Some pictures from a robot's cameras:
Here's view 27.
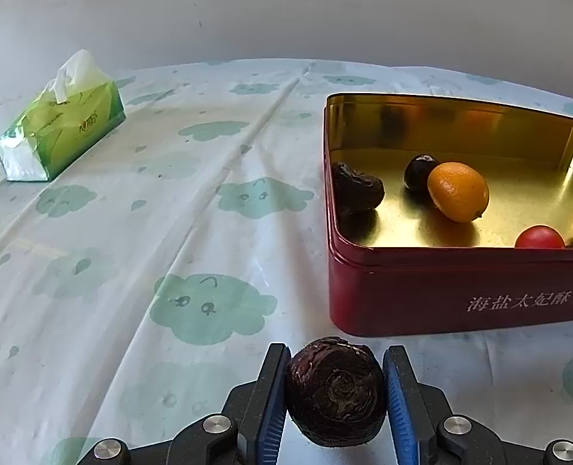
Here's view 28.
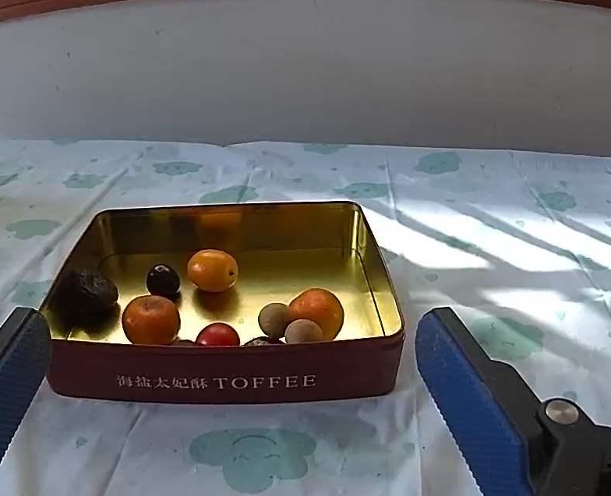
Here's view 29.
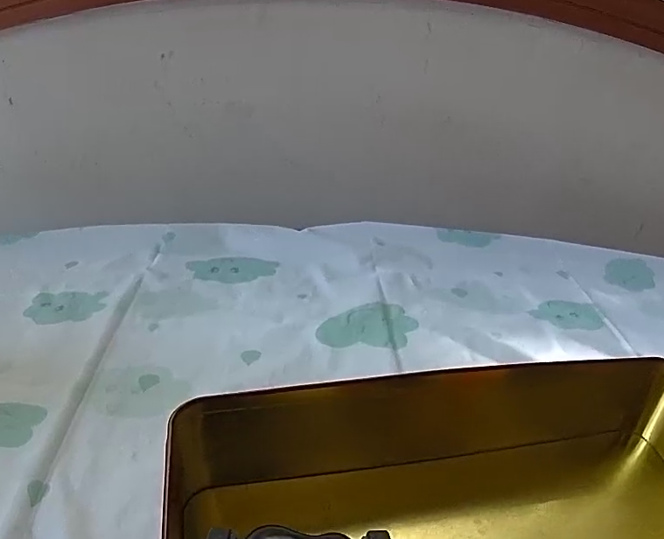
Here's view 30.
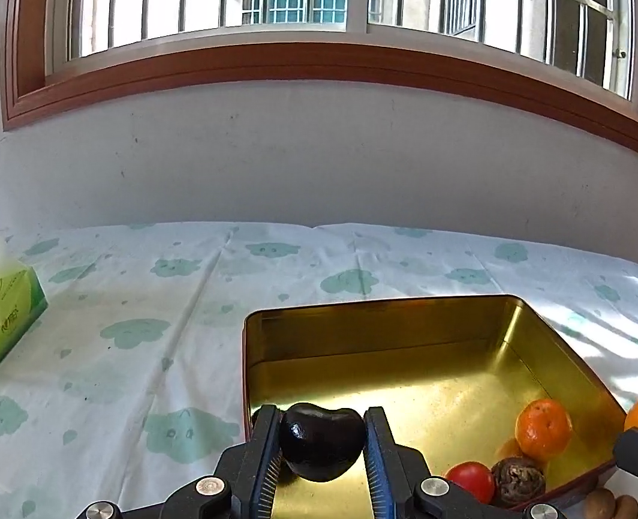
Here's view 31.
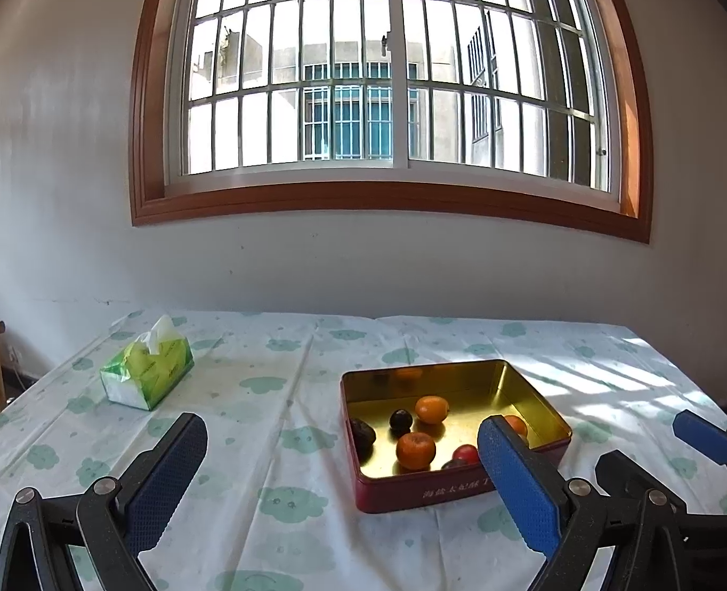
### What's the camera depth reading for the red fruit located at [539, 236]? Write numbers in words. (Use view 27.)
sixteen centimetres

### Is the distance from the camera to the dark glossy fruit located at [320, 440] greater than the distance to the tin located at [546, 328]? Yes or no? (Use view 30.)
no

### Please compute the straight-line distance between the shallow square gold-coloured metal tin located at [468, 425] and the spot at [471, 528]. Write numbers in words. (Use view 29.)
four centimetres

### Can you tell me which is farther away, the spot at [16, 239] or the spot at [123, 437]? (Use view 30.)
the spot at [16, 239]

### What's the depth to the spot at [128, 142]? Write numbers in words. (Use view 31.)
seventy centimetres

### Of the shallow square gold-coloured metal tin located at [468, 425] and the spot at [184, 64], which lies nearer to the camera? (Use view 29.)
the shallow square gold-coloured metal tin located at [468, 425]

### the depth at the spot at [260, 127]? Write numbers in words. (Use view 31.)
ninety-one centimetres

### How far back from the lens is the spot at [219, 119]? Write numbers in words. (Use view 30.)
sixty centimetres

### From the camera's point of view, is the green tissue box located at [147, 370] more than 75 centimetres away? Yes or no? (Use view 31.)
no

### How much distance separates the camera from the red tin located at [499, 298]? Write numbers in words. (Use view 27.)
fourteen centimetres

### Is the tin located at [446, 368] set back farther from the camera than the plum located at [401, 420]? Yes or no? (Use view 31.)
yes

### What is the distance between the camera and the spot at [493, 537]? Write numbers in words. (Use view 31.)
twenty-one centimetres

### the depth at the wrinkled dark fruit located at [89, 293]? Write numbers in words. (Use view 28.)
thirty-four centimetres

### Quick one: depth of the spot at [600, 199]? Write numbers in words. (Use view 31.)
seventy-seven centimetres

